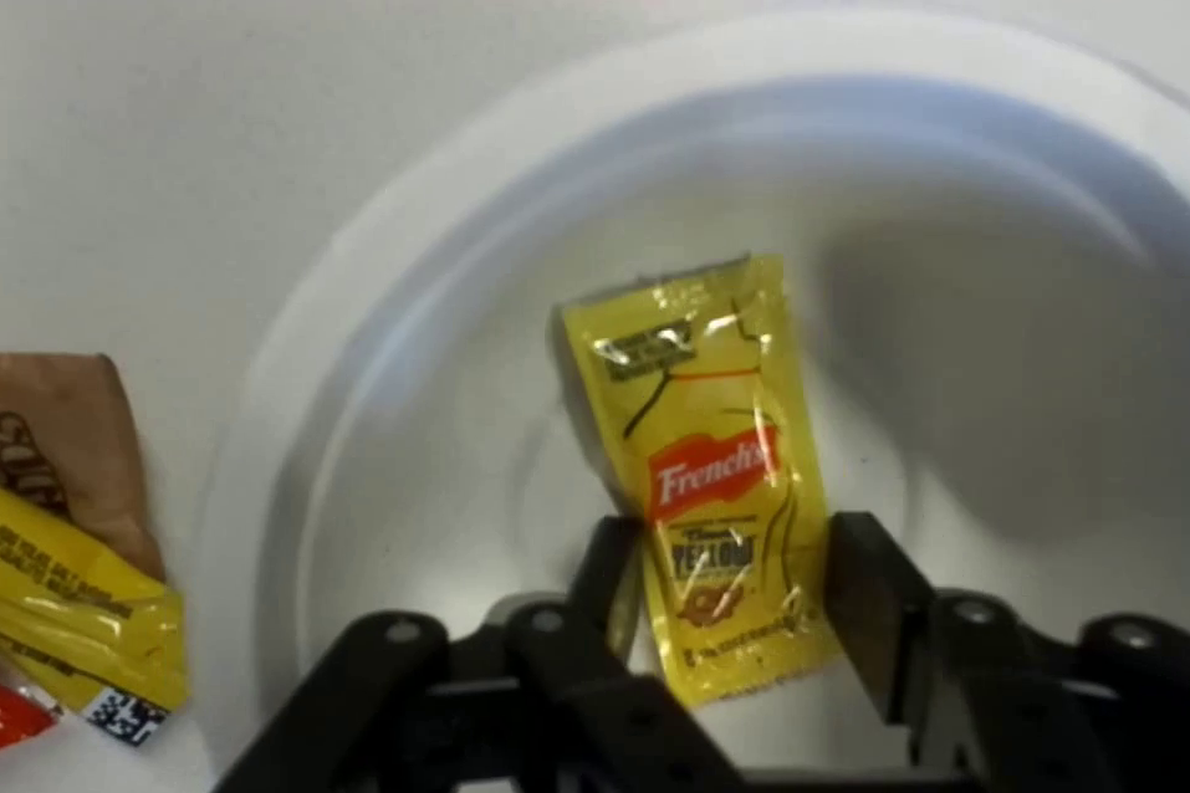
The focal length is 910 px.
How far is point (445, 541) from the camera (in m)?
0.165
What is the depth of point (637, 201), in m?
0.156
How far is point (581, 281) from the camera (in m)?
0.158
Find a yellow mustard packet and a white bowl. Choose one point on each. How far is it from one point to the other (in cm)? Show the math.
Yellow mustard packet: pixel (683, 346), depth ≈ 15.7 cm
White bowl: pixel (1070, 296), depth ≈ 16.7 cm
Difference in the image plane ≈ 7.3 cm
Depth difference = 16.7 - 15.7 = 1.0 cm
Straight-line distance = √(difference in the image plane² + depth difference²) = √(7.3² + 1.0²) = 7.4 cm
